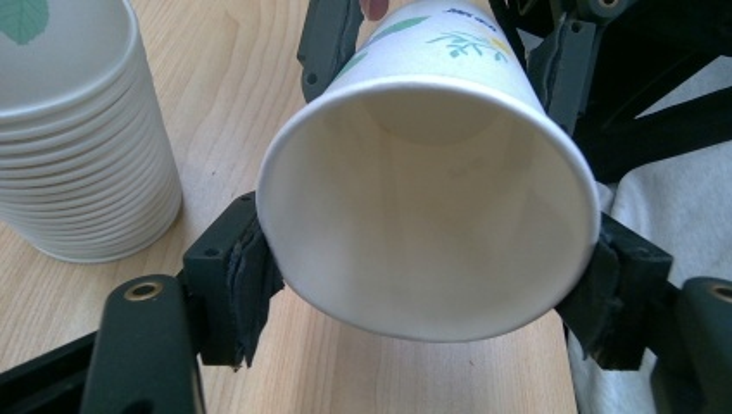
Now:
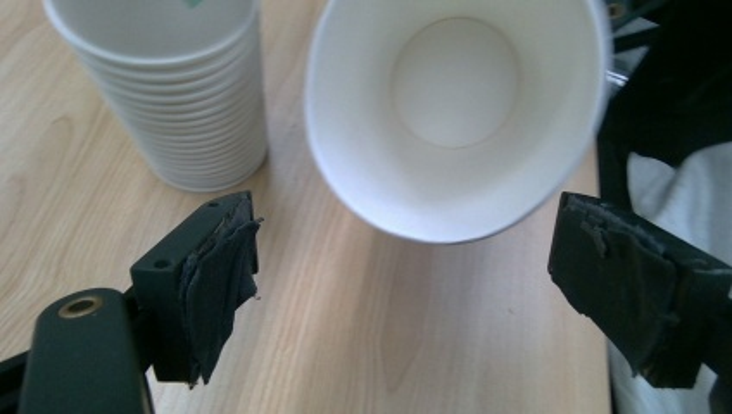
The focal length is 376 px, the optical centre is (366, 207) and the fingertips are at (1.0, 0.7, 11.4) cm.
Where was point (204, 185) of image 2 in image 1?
[99, 254]
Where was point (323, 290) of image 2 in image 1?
[255, 369]
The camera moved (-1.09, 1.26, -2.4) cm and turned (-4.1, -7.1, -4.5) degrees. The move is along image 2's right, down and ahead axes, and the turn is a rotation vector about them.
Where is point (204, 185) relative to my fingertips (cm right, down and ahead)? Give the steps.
In image 1: (99, 254)
Lens distortion: small
Without the rotation = (99, 254) rotated by (4.1, 7.1, 4.5) degrees = (163, 207)
Shift in x = 163 - 204 = -41 px
Pixels from centre = 163 - 366 = -203 px
Depth = (focal length × move right - pixels from centre × move ahead) / shift = (376 × (-1.09) - (-203) × (-2.4)) / (-41) = (-409.84 - 487.2) / (-41) = -897.04 / (-41) = 21.9 cm
Right of the camera = (x - centre x) × depth / focal length = (204 - 366) × 21.9 / 376 = -9.4 cm
Down from the camera = (y - centre y) × depth / focal length = (185 - 207) × 21.9 / 376 = -1.3 cm
Offset = (right, down, depth) - fingertips = (-9.4, -1.3, 21.9) - (1.0, 0.7, 11.4) = (-10.4, -2.0, 10.5) cm
Is that point where the fingertips would close? no
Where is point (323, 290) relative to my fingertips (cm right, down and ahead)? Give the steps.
In image 1: (255, 369)
Lens distortion: small
Without the rotation = (255, 369) rotated by (4.1, 7.1, 4.5) degrees = (296, 327)
Shift in y = 327 - 290 = 37 px
Pixels from centre = 327 - 207 = 120 px
Depth = (focal length × move down - pixels from centre × move ahead) / shift = (376 × 1.26 - 120 × (-2.4)) / 37 = (473.76 - (-288)) / 37 = 761.76 / 37 = 20.6 cm
Right of the camera = (x - centre x) × depth / focal length = (323 - 366) × 20.6 / 376 = -2.4 cm
Down from the camera = (y - centre y) × depth / focal length = (290 - 207) × 20.6 / 376 = 4.5 cm
Offset = (right, down, depth) - fingertips = (-2.4, 4.5, 20.6) - (1.0, 0.7, 11.4) = (-3.4, 3.8, 9.2) cm
Is that point where the fingertips would close? no
